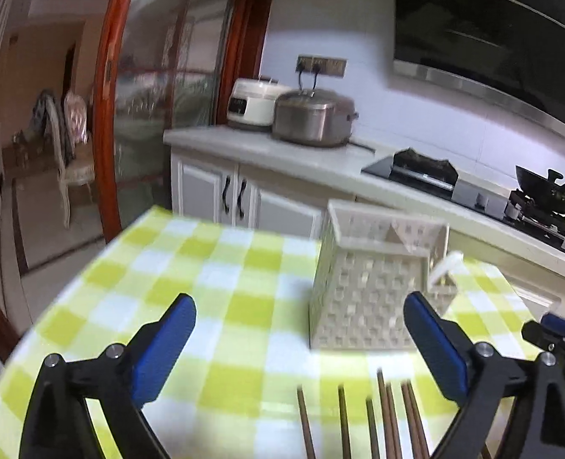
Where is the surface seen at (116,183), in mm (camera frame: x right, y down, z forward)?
(-722, -192, 959)

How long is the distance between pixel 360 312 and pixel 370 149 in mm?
954

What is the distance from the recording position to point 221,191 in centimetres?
88.1

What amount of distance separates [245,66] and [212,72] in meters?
0.189

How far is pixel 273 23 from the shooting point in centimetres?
110.7

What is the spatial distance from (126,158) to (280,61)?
902 mm

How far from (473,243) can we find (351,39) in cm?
103.4

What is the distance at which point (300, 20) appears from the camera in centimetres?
102.9

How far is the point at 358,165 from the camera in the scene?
0.730 meters

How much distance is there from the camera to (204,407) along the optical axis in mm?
194

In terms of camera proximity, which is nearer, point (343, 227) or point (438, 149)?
point (343, 227)

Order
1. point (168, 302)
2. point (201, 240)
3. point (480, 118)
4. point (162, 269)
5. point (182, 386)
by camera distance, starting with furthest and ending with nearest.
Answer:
point (480, 118) → point (201, 240) → point (162, 269) → point (168, 302) → point (182, 386)

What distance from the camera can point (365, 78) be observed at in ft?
3.263

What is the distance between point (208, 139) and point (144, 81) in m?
0.468

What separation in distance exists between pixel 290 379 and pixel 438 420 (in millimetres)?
169

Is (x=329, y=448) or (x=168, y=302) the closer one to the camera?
(x=329, y=448)

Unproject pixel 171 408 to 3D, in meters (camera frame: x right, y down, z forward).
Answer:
(-0.105, 0.165, 0.184)

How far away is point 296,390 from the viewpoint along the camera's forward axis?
0.224 meters

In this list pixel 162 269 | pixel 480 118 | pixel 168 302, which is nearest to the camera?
pixel 168 302

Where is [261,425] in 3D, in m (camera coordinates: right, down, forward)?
(-0.022, 0.176, 0.186)

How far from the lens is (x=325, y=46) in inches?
40.39

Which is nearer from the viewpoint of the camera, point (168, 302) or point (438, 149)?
point (168, 302)

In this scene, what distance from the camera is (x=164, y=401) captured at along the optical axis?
0.189 m
